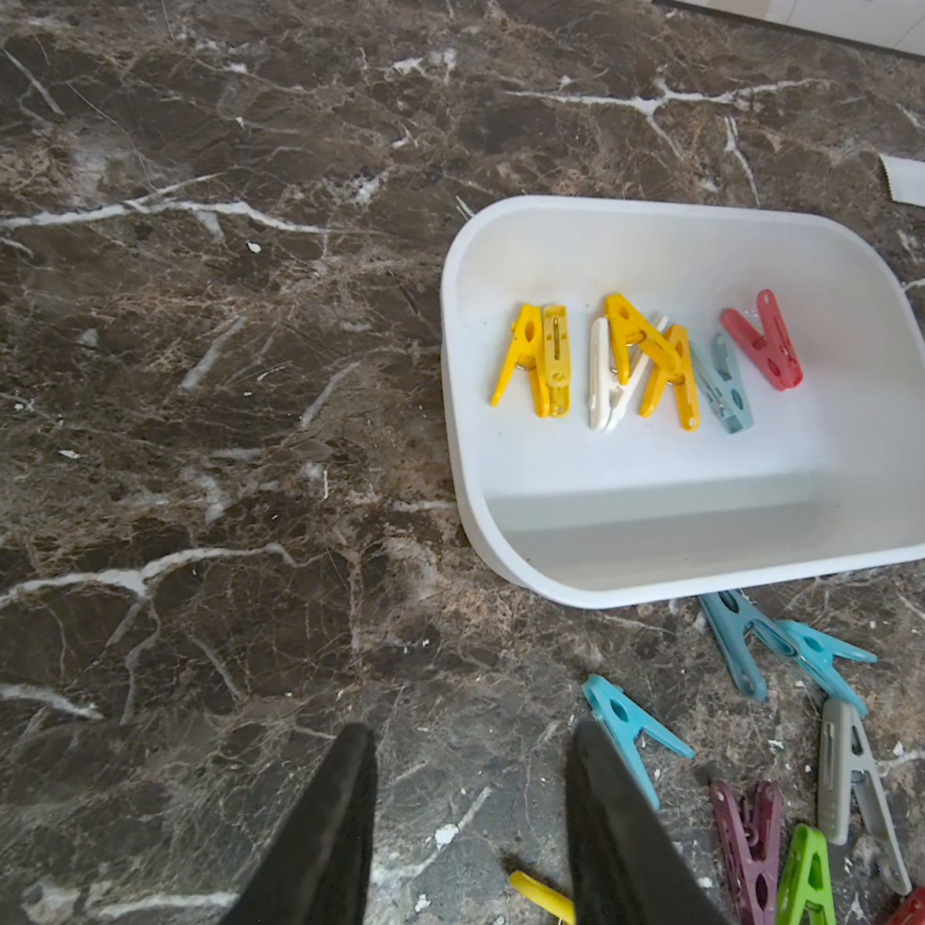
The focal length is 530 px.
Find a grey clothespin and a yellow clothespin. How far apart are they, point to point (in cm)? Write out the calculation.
Grey clothespin: at (846, 766), depth ≈ 24.8 cm
Yellow clothespin: at (683, 375), depth ≈ 28.7 cm
Difference across the image ≈ 18.8 cm
Depth difference = 28.7 - 24.8 = 3.9 cm
Total distance = √(difference across the image² + depth difference²) = √(18.8² + 3.9²) = 19.2 cm
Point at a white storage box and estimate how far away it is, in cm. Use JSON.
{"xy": [636, 513], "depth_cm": 27.0}
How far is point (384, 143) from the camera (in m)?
0.297
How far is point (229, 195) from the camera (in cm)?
26.5
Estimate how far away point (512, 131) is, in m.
0.322
